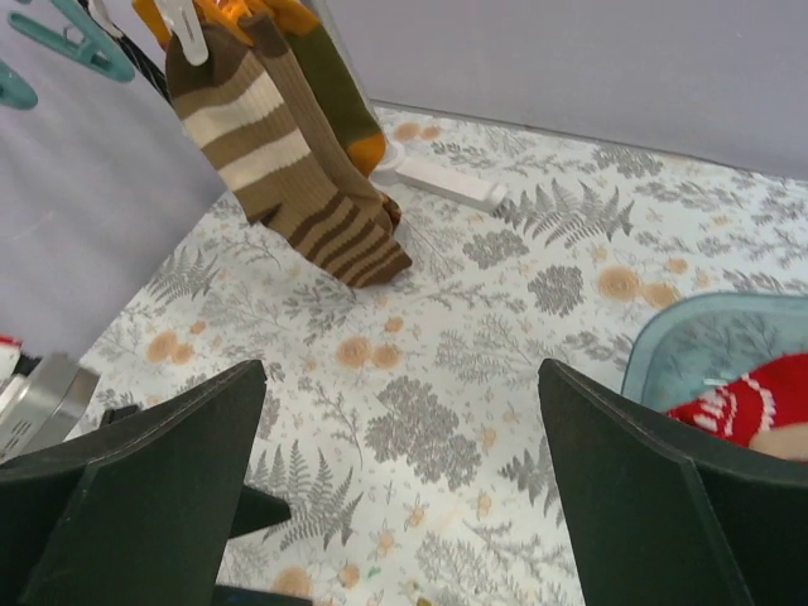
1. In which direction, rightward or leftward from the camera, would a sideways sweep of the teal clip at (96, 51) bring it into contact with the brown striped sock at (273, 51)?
rightward
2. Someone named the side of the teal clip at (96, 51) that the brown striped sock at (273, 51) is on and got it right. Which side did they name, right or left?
right
